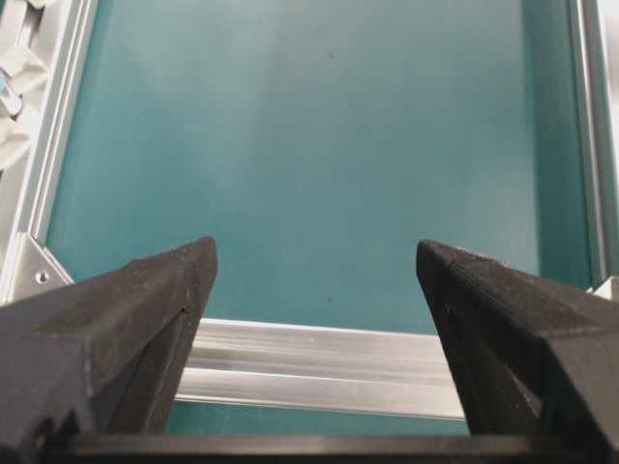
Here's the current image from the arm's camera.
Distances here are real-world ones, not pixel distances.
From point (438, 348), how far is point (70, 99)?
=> 194 millimetres
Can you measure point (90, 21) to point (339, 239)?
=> 159 millimetres
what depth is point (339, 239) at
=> 273 millimetres
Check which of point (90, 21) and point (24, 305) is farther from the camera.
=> Point (90, 21)
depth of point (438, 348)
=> 232 millimetres
